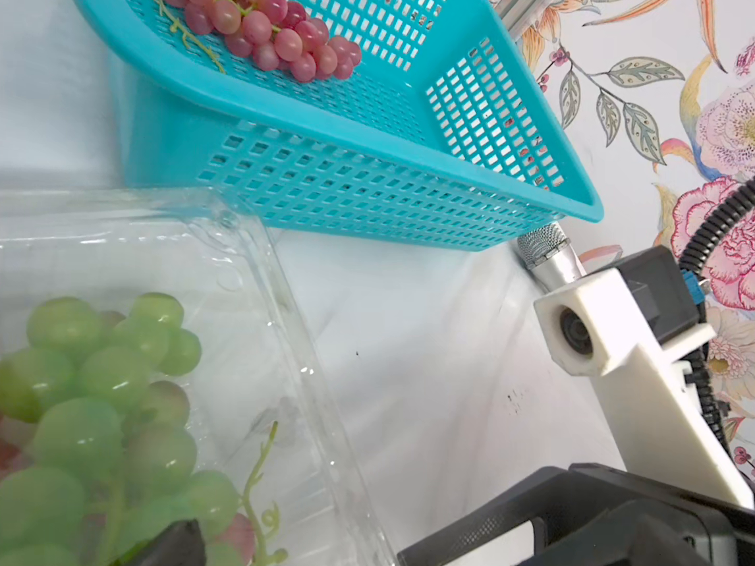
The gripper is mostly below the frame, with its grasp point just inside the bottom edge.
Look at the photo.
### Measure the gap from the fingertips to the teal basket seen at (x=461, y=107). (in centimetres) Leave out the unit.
40.7

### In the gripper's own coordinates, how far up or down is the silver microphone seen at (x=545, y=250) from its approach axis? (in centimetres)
6.9 down

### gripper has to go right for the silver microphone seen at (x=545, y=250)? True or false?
true

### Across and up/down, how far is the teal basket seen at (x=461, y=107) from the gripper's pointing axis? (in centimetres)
4.2 right; 4.7 up

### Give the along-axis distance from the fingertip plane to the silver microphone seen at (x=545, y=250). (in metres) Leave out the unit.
0.342

